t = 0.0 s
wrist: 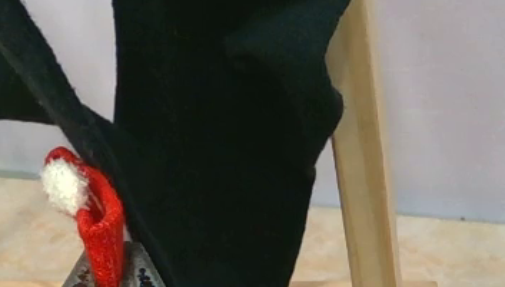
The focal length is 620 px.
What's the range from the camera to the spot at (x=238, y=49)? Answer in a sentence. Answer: The z-distance from the camera to the spot at (x=238, y=49) is 18.4 cm.
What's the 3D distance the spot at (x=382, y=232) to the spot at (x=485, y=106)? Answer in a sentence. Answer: In the real scene, the spot at (x=382, y=232) and the spot at (x=485, y=106) are separated by 30.2 cm, point to point.
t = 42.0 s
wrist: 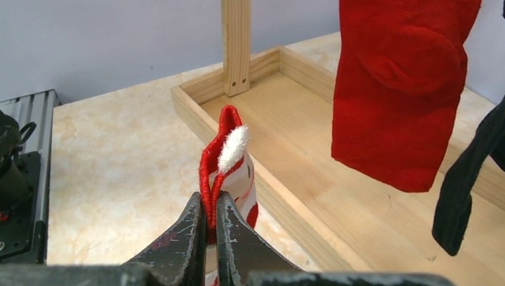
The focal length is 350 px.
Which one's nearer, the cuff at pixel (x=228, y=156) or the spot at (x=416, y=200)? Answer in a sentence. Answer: The nearer to the camera, of the cuff at pixel (x=228, y=156) and the spot at (x=416, y=200), is the cuff at pixel (x=228, y=156).
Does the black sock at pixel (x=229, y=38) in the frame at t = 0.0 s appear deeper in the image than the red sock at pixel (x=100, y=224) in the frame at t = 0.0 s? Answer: yep
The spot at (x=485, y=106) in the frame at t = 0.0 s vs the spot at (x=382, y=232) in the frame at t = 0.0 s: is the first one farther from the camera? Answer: yep
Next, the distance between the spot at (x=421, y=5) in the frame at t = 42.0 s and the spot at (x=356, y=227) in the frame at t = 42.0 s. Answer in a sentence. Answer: A string stretched from the spot at (x=421, y=5) in the frame at t = 42.0 s to the spot at (x=356, y=227) in the frame at t = 42.0 s would measure 28.7 cm.
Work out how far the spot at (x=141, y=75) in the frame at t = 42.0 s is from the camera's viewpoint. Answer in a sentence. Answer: From the lens, the spot at (x=141, y=75) in the frame at t = 42.0 s is about 76.9 cm away.
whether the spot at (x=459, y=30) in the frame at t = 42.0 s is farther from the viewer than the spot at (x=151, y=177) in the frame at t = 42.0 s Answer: nope
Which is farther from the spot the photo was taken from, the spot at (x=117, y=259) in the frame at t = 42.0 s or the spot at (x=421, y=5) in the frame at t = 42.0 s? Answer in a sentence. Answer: Comparing how far the spot at (x=117, y=259) in the frame at t = 42.0 s and the spot at (x=421, y=5) in the frame at t = 42.0 s are from the camera, the farther is the spot at (x=117, y=259) in the frame at t = 42.0 s.
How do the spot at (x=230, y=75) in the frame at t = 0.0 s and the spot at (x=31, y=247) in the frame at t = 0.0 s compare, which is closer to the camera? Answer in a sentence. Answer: Looking at the spot at (x=230, y=75) in the frame at t = 0.0 s and the spot at (x=31, y=247) in the frame at t = 0.0 s, what sits nearer the lens is the spot at (x=230, y=75) in the frame at t = 0.0 s.
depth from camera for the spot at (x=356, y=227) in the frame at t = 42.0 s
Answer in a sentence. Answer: Relative to the camera, the spot at (x=356, y=227) in the frame at t = 42.0 s sits at a depth of 42.4 cm.
